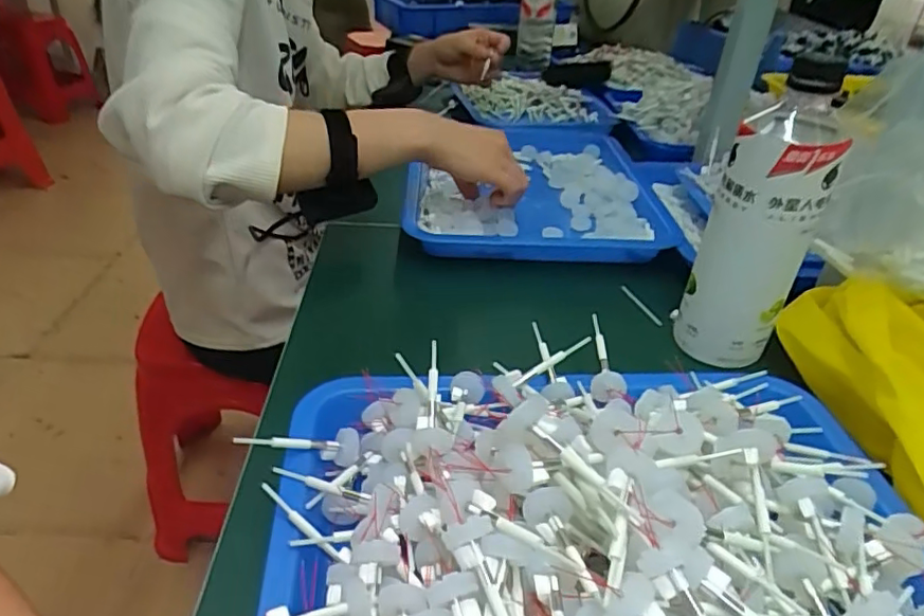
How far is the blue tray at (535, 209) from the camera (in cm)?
70.5
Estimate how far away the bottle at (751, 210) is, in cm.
43.1
